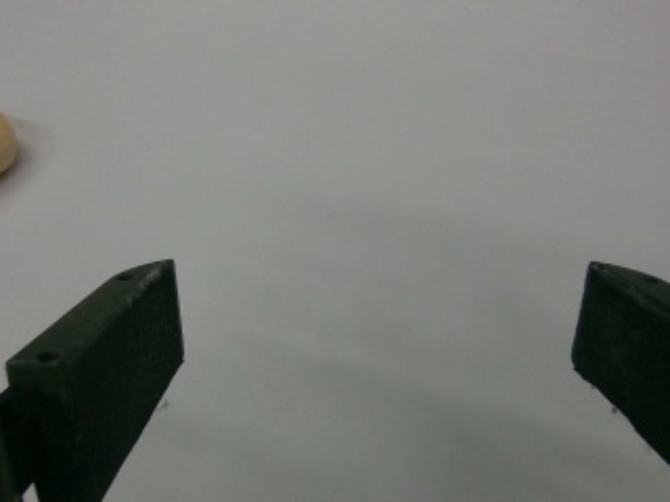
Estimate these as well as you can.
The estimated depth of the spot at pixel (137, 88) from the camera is 23 cm.
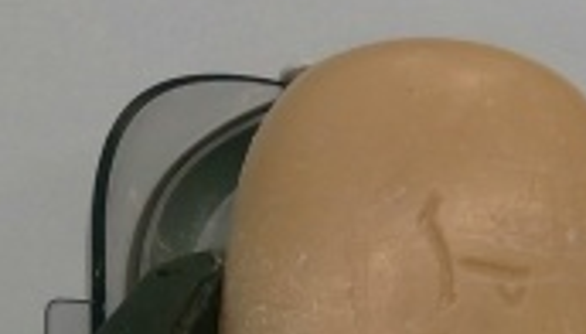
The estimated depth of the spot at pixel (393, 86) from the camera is 9 cm.
